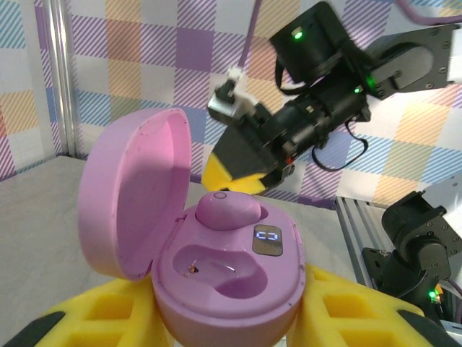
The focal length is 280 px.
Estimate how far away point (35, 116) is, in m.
0.68
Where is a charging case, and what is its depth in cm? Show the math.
Position in the image: (228, 287)
Edges: (93, 146), (283, 334)
Span in the image = √((283 − 93)² + (334 − 146)²) = 267 px
Real span ≈ 6.7 cm
Distance = focal length × real span ÷ span in the image = 280 × 6.7 ÷ 267 = 7.0 cm
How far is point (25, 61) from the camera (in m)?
0.63
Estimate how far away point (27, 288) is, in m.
0.36
